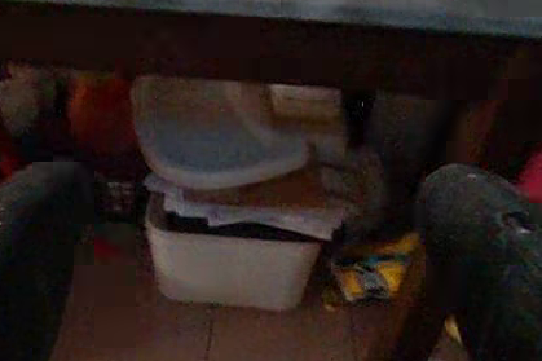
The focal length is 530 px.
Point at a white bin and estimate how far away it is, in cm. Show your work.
Location: (232, 254)
Opposite edges: (148, 240), (304, 287)
Apparent span = sqrt((304 - 148)**2 + (287 - 240)**2) = 163 px
True span ~ 29.0 cm
Distance = focal length * true span / apparent span = 530 * 29.0 / 163 = 94.3 cm
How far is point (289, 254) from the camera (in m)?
0.881
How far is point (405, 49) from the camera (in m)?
0.450
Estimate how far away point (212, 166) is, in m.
0.889
